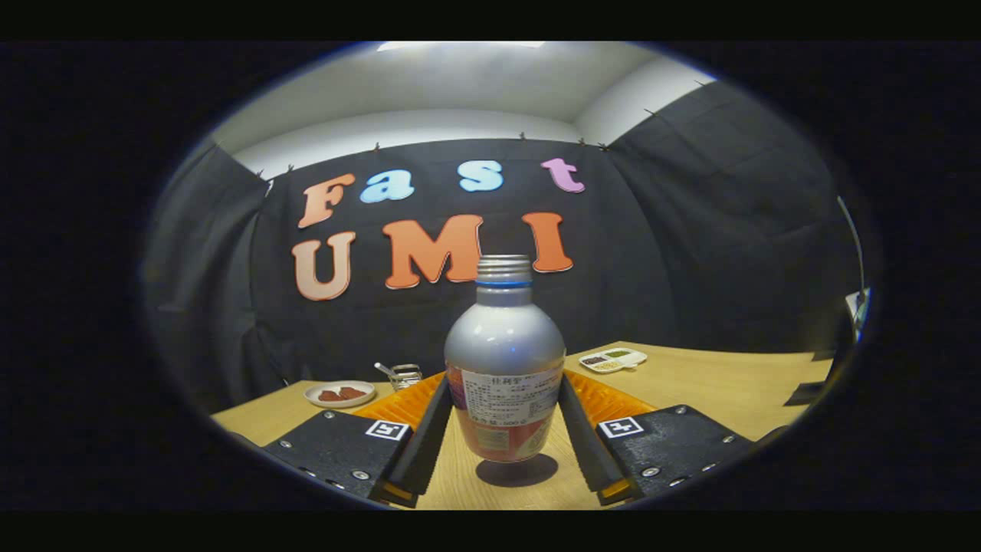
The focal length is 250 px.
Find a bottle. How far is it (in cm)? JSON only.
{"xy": [506, 346], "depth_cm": 10.9}
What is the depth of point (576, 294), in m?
1.039
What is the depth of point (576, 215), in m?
1.085
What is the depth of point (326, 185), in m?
0.858
